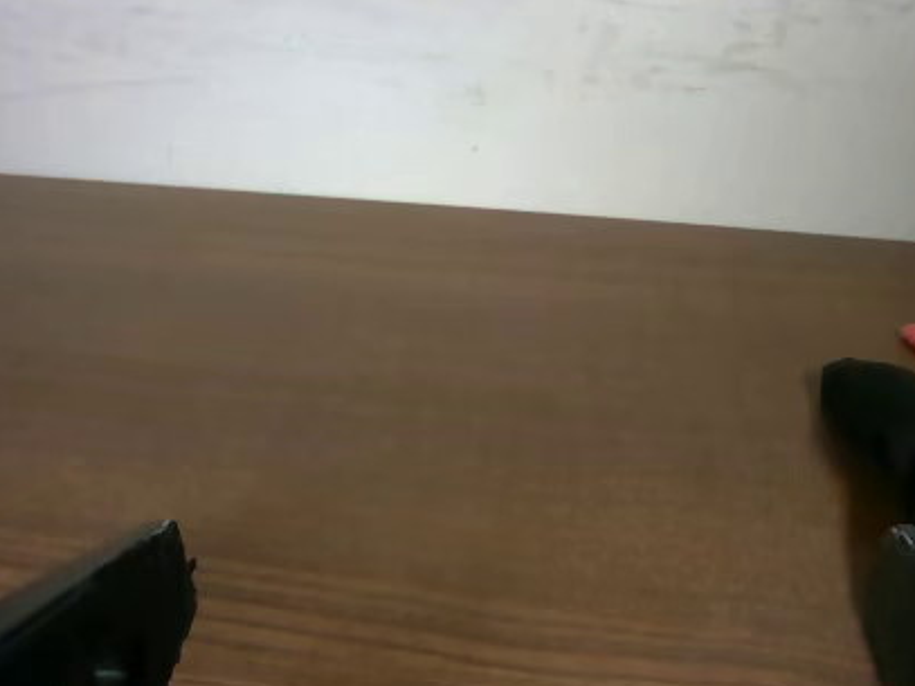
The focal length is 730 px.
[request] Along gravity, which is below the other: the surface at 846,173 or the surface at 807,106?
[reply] The surface at 846,173 is lower.
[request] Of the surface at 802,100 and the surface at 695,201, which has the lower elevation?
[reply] It's the surface at 695,201.
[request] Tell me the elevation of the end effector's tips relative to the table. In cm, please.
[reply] The drop is 17.5 cm.
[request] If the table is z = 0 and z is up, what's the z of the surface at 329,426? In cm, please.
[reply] It's 0.0 cm up.
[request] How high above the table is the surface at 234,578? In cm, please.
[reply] Its height is 0.0 cm.
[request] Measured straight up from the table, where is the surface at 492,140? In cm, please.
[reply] It's 6.3 cm up.
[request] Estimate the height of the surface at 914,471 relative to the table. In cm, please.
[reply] It's 3.1 cm up.
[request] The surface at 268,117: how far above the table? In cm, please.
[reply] It's 7.0 cm up.
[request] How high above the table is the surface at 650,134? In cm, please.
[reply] It's 7.6 cm up.
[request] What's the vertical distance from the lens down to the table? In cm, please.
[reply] The camera is at 25.2 cm.
